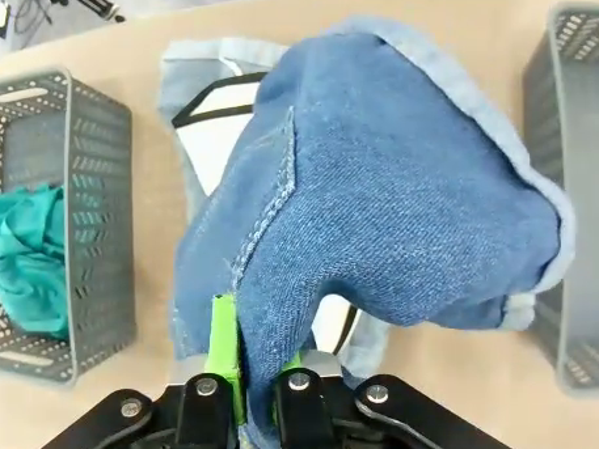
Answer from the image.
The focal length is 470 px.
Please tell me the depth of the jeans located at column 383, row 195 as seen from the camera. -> 5.3 in.
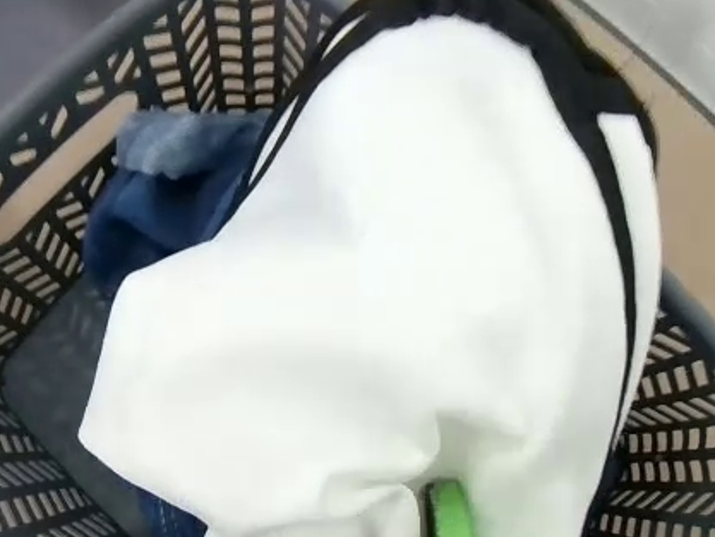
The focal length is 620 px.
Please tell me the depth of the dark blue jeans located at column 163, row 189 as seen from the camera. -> 8.9 in.
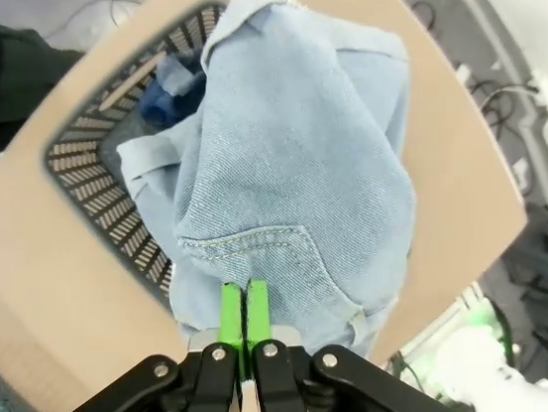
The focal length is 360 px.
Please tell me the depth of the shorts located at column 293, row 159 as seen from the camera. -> 5.6 in.
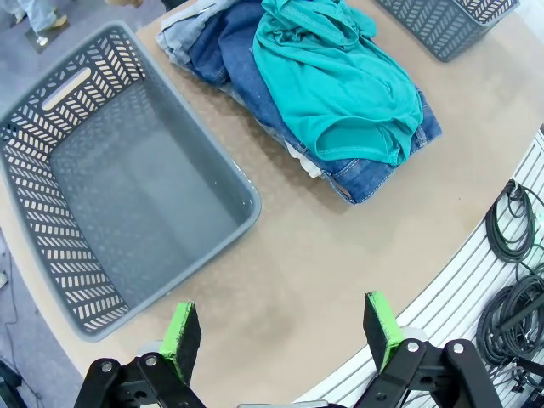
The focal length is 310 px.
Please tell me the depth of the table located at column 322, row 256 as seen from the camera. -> 15.0 in.
